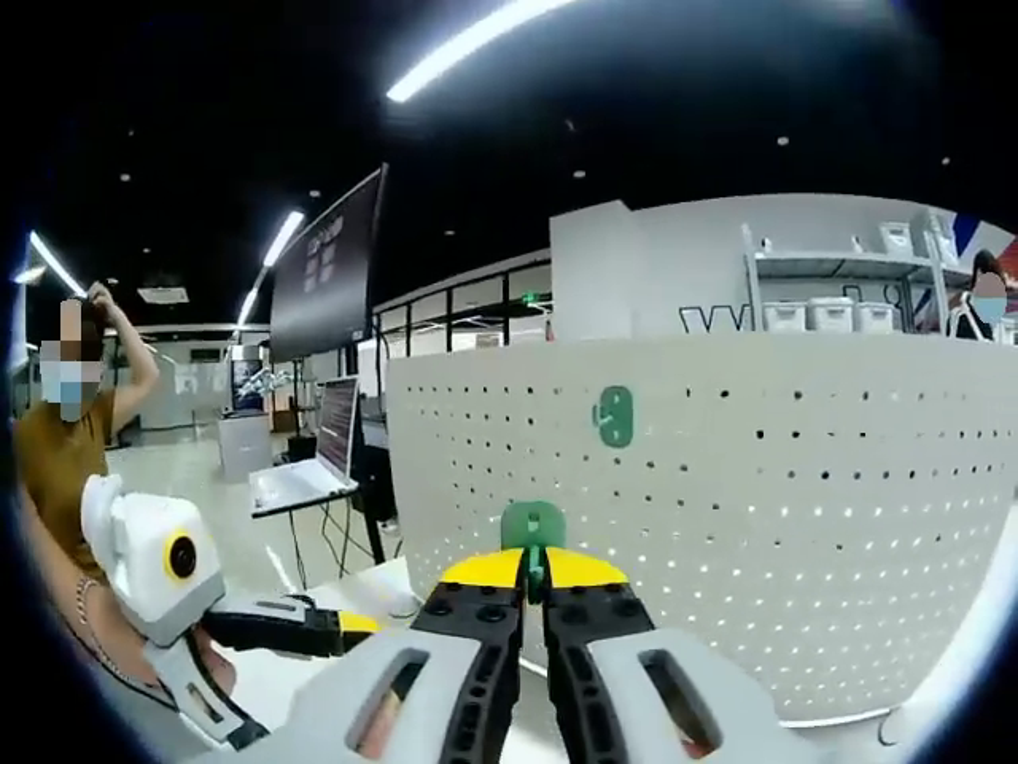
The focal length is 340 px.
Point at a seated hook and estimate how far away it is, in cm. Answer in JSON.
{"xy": [613, 414], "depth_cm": 24.0}
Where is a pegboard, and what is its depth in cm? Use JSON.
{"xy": [714, 478], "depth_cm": 19.6}
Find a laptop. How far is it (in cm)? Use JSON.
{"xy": [310, 468], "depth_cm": 76.6}
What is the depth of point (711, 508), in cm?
19.7
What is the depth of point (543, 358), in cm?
27.3
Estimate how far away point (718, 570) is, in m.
0.192
